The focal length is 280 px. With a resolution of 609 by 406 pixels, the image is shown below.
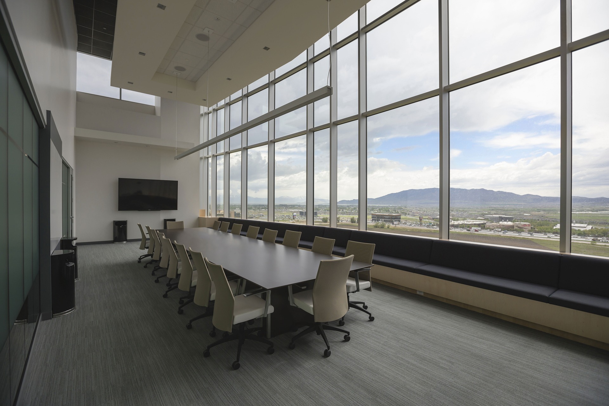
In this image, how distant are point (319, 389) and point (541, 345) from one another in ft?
8.41

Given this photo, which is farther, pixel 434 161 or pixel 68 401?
pixel 434 161

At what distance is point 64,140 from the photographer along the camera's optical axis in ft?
17.7

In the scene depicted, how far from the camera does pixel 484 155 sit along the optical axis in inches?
196

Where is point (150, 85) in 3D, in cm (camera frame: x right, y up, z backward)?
(-410, 312, -752)

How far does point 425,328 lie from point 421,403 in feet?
4.66

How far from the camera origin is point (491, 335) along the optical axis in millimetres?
3301

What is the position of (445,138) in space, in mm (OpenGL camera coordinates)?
(2620, 1194, -5262)

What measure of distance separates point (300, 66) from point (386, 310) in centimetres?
692

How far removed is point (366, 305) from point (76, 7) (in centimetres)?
881

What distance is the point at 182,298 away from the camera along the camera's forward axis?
421cm

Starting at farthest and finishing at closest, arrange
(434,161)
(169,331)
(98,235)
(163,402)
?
1. (98,235)
2. (434,161)
3. (169,331)
4. (163,402)

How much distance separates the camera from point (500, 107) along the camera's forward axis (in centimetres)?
475

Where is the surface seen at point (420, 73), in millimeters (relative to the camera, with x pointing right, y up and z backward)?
(2331, 2598, -5676)

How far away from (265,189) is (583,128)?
7754mm

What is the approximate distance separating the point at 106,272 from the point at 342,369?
5.84 meters

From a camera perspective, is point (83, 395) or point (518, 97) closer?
point (83, 395)

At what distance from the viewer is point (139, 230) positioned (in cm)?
1089

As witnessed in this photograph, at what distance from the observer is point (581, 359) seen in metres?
2.79

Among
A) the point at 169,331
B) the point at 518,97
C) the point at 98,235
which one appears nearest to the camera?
the point at 169,331

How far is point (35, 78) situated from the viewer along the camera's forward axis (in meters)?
2.43

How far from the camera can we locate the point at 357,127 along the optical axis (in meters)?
6.71

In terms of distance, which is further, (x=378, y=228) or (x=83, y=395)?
(x=378, y=228)
